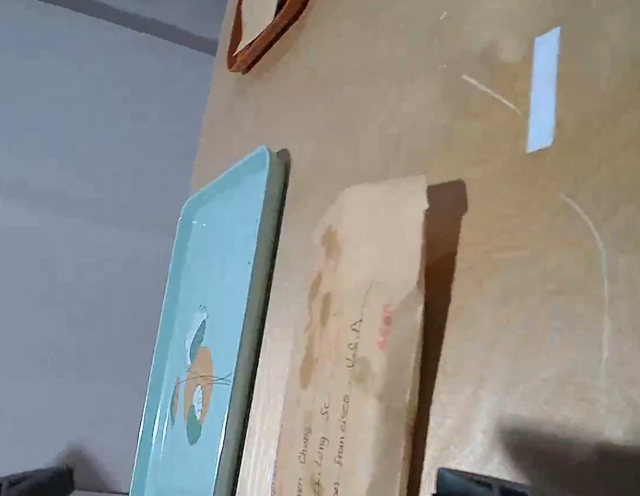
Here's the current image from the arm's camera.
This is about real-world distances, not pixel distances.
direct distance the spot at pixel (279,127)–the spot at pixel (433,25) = 18 cm.
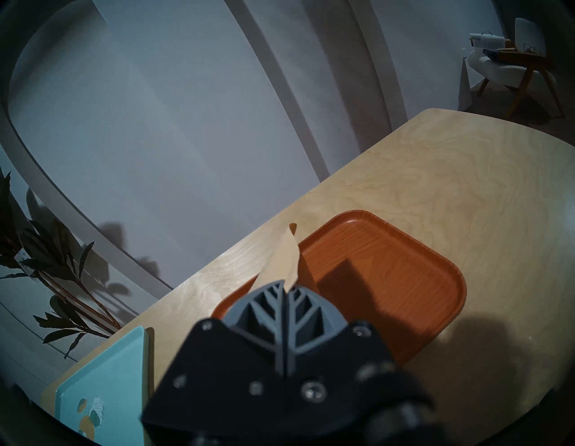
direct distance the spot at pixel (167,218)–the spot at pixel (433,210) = 143 cm.
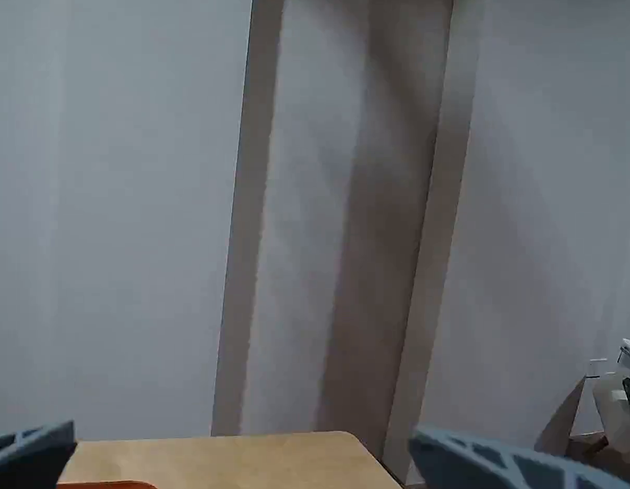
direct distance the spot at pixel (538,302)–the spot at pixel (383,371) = 66 cm.
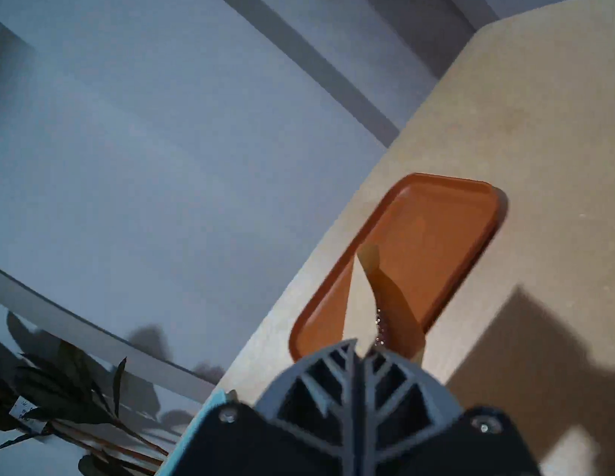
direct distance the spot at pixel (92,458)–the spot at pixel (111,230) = 86 cm.
